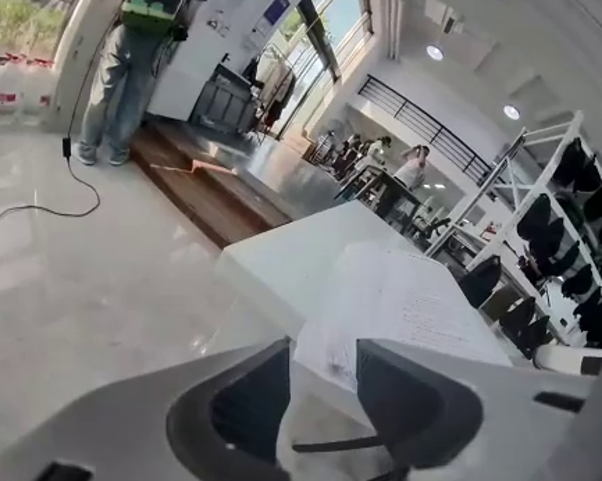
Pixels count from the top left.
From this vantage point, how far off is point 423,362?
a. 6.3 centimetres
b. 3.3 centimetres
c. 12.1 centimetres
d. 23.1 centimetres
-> a
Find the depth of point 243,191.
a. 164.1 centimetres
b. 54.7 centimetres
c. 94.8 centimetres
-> a
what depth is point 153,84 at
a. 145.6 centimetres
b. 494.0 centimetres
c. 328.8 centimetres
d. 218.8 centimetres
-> a
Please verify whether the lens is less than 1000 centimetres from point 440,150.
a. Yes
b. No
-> a
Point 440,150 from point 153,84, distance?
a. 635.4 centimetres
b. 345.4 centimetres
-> a
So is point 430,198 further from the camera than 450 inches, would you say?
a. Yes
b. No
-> b
